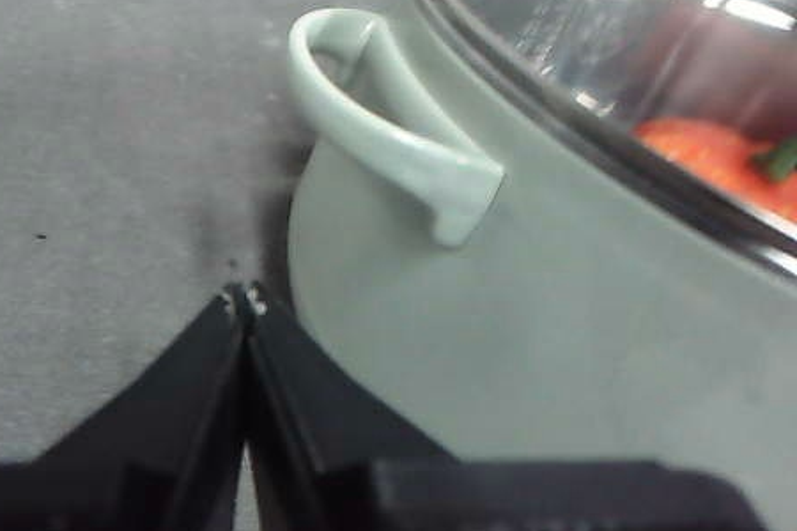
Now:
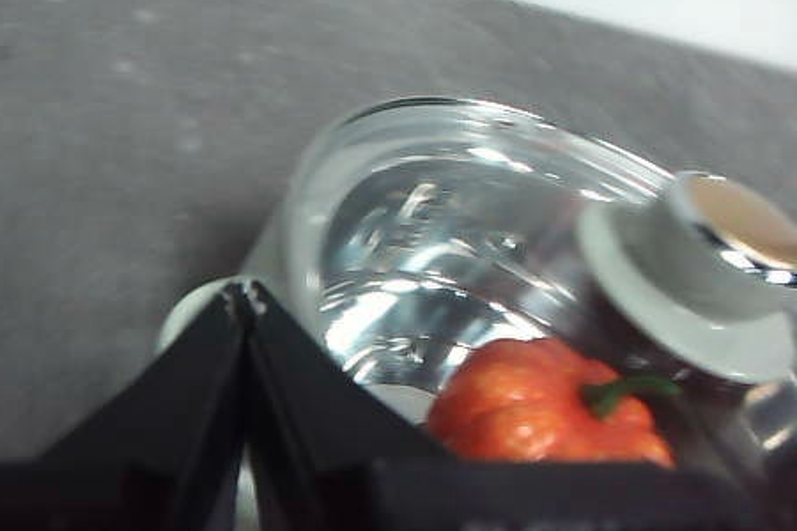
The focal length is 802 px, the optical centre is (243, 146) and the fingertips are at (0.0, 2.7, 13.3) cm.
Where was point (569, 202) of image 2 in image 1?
[691, 16]
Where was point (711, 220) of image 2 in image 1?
out of view
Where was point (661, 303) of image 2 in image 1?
out of view
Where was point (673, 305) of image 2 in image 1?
out of view
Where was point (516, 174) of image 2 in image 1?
out of view
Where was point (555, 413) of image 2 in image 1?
[723, 170]
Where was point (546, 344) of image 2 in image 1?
[700, 121]
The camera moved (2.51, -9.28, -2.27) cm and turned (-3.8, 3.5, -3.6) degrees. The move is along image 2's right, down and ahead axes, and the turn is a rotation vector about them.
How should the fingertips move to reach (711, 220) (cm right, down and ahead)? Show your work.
Same point in image 1: out of view, so can't triangulate
Depth ≈ 22.7 cm
Right of the camera = (x - centre x) × depth / focal length = (711 - 243) × 22.7 / 802 = 13.2 cm
Down from the camera = (y - centre y) × depth / focal length = (220 - 146) × 22.7 / 802 = 2.1 cm
Offset = (right, down, depth) - fingertips = (13.2, 2.1, 22.7) - (0.0, 2.7, 13.3) = (13.2, -0.6, 9.4) cm
Between the fingers? no
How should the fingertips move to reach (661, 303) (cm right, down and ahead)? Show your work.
Same point in image 1: out of view, so can't triangulate
Depth ≈ 23.4 cm
Right of the camera = (x - centre x) × depth / focal length = (661 - 243) × 23.4 / 802 = 12.2 cm
Down from the camera = (y - centre y) × depth / focal length = (303 - 146) × 23.4 / 802 = 4.6 cm
Offset = (right, down, depth) - fingertips = (12.2, 4.6, 23.4) - (0.0, 2.7, 13.3) = (12.2, 1.9, 10.1) cm
Between the fingers? no
